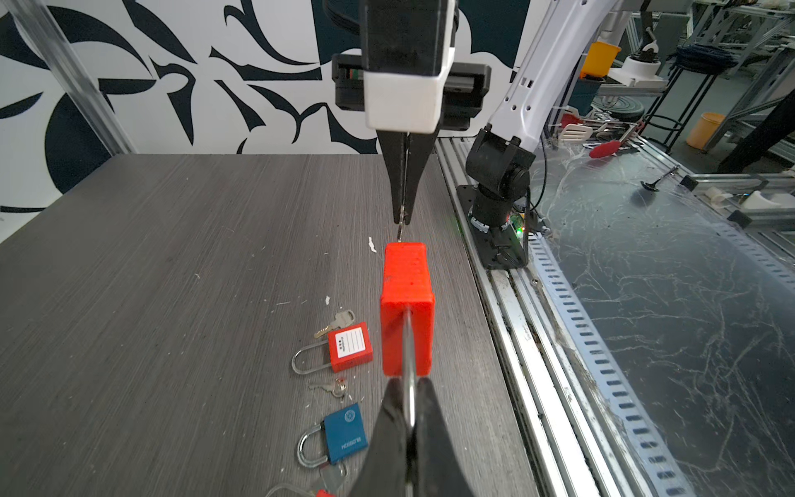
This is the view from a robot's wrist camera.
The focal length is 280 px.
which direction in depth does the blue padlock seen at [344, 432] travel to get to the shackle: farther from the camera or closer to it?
closer
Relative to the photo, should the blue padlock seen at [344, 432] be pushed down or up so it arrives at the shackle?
up
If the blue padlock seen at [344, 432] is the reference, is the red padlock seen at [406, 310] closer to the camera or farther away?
closer
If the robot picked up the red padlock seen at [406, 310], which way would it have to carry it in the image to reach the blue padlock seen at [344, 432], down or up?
down
